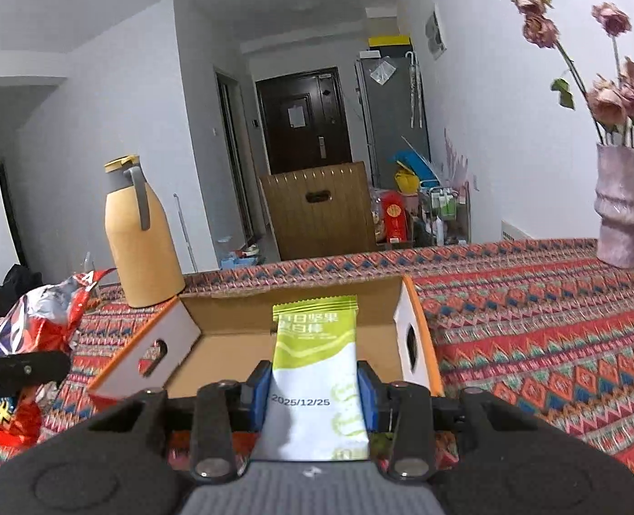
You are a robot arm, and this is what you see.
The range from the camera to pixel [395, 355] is 37 cm.
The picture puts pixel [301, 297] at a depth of 44 cm.
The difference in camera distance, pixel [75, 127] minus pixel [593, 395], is 233 cm.
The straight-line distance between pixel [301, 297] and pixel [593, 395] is 37 cm.
